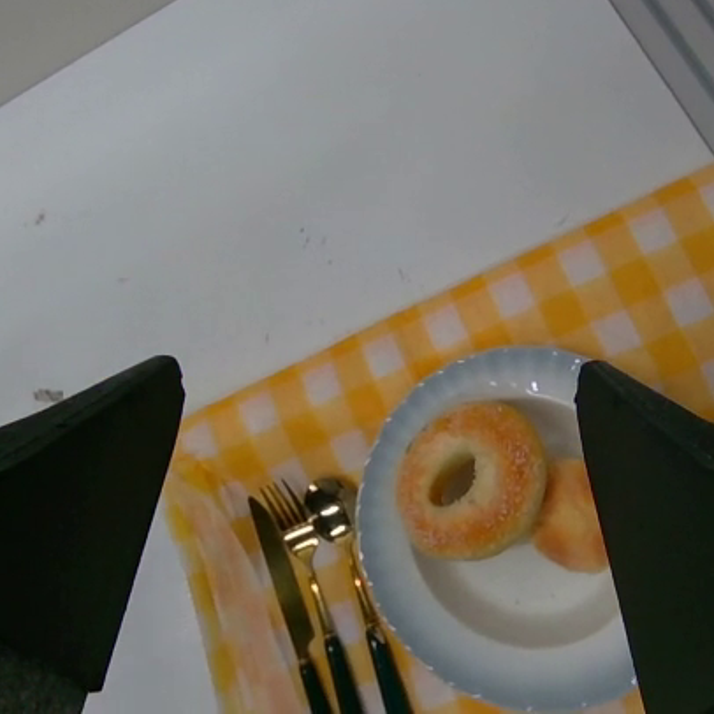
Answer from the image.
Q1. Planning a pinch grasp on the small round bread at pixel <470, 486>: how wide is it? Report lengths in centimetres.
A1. 8.7cm

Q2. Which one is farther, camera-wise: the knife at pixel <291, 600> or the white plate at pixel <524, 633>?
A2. The knife

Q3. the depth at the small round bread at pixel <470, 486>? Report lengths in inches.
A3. 16.4in

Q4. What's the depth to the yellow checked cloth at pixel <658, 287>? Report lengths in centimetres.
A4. 45.0cm

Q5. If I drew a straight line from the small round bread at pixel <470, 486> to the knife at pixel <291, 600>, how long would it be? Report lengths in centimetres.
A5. 16.0cm

